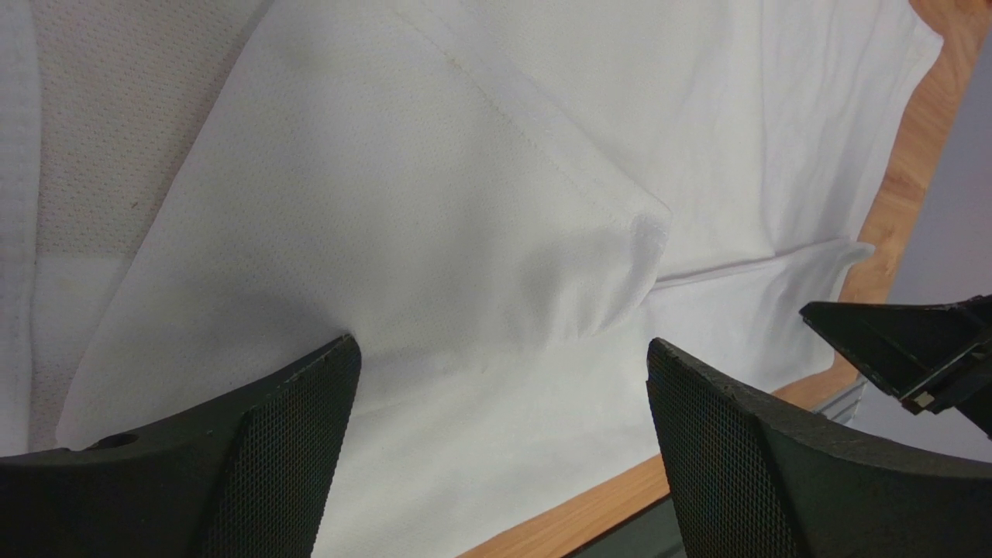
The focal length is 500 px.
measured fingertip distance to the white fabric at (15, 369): 11.1 cm
